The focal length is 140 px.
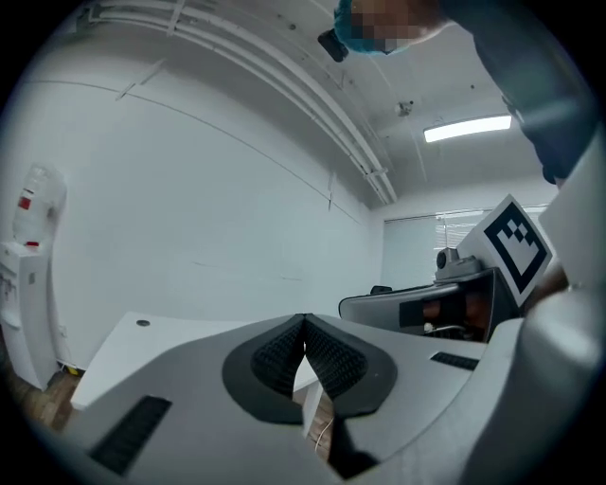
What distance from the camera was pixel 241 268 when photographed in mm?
1045

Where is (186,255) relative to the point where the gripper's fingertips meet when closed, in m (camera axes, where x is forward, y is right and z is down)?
(0.677, -0.774, 0.026)

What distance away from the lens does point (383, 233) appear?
243.3 cm

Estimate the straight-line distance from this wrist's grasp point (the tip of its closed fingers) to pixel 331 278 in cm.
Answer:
174.0

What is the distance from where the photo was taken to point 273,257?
123.7 centimetres

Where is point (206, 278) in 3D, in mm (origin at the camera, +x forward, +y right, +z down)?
(866, -661, 247)

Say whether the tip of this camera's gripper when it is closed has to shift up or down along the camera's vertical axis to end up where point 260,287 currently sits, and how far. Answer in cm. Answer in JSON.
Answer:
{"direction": "down", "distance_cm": 31.6}

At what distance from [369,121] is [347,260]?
2349 mm

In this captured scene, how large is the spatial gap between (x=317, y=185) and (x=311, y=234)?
2.105 ft

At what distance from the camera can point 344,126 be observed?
141.6 cm

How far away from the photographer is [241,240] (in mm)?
1059

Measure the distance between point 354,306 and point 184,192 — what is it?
115.3cm

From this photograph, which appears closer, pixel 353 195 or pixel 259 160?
pixel 259 160

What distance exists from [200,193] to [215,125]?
64.5 centimetres

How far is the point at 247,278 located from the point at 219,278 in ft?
0.72

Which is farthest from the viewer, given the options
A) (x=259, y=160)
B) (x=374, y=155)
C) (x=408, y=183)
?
(x=408, y=183)

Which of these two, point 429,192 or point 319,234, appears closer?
point 319,234

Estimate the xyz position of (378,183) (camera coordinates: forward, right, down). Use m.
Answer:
(2.083, 1.233, -0.983)

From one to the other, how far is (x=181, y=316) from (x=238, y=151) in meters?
1.34

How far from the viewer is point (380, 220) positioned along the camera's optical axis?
253.4cm

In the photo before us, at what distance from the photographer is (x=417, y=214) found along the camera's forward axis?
2064 mm

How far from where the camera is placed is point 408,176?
228.1 centimetres

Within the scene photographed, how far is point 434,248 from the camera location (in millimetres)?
1777

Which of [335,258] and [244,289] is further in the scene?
[335,258]

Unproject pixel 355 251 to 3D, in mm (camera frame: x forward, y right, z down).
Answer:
(2210, 844, 132)

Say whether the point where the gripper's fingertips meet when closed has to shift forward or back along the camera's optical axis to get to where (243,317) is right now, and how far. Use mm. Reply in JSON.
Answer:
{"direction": "forward", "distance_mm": 902}

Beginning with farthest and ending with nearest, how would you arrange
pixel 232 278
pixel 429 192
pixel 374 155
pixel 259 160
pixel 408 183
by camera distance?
1. pixel 408 183
2. pixel 429 192
3. pixel 374 155
4. pixel 259 160
5. pixel 232 278
